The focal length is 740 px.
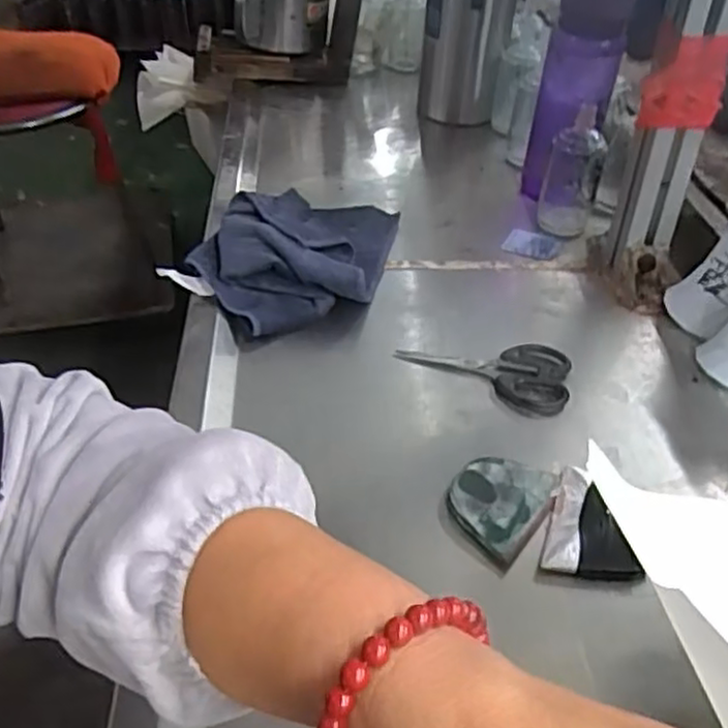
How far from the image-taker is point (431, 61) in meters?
0.902

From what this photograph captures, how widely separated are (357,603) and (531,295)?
0.493 m

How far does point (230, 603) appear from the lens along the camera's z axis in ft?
0.740

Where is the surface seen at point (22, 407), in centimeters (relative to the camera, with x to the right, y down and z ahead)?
(-13.1, 1.7, 28.6)

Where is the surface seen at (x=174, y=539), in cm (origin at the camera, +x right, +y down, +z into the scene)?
(-6.2, 5.8, 24.4)

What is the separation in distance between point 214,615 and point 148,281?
1.514 meters

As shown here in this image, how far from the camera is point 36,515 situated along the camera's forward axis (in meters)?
0.269

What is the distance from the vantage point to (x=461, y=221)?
761 mm

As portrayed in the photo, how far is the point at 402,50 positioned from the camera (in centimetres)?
109.7

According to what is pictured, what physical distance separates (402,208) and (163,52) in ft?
5.661

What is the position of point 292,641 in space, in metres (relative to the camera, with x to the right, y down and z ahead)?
(-0.020, 0.078, 0.209)

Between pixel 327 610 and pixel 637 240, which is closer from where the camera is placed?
pixel 327 610

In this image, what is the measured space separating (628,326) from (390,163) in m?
0.363

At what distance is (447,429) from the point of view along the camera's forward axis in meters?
0.533

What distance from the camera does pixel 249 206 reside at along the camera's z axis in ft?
2.241

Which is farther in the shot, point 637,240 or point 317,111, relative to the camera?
point 317,111

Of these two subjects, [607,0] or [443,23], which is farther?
[443,23]

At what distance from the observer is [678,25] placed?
0.550 m

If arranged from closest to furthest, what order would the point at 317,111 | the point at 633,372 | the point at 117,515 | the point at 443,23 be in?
the point at 117,515, the point at 633,372, the point at 443,23, the point at 317,111

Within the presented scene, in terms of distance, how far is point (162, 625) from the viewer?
0.246m

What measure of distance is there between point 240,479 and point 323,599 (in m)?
0.065

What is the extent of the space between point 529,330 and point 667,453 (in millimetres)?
152

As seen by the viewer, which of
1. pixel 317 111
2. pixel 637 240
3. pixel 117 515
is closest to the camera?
pixel 117 515
